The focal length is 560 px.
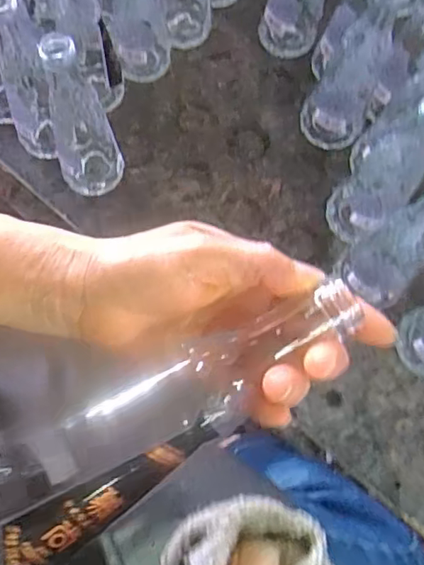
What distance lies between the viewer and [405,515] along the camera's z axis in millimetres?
540

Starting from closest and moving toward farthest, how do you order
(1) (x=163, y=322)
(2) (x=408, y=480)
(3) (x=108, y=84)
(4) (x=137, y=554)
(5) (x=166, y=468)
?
1. (5) (x=166, y=468)
2. (1) (x=163, y=322)
3. (4) (x=137, y=554)
4. (2) (x=408, y=480)
5. (3) (x=108, y=84)

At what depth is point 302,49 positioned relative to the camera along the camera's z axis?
681mm

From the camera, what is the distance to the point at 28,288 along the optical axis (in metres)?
0.259

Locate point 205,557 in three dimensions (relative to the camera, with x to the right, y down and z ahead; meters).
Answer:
(-0.003, 0.094, 0.204)

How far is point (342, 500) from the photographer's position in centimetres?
47.0

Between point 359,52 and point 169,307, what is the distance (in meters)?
0.419

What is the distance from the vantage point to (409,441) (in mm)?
563

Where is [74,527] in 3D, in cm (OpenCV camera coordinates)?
(-5.6, 9.8, 23.4)

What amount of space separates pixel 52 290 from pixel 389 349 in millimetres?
410

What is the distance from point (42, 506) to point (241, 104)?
558 millimetres

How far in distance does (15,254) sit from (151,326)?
0.239 feet

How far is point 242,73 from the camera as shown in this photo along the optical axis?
69.5cm

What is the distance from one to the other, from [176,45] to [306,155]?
0.724ft

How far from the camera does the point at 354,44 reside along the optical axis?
0.544 m

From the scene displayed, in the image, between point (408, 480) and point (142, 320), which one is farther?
point (408, 480)

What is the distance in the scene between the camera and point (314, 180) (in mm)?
644

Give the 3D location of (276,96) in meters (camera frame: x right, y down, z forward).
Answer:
(0.079, -0.231, 0.684)

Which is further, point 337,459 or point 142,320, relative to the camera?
point 337,459

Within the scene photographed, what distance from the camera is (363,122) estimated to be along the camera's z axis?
62.1 cm

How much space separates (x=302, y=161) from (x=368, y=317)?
410 millimetres

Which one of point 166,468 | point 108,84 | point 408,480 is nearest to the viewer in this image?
point 166,468

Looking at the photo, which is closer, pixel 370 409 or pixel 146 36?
pixel 370 409
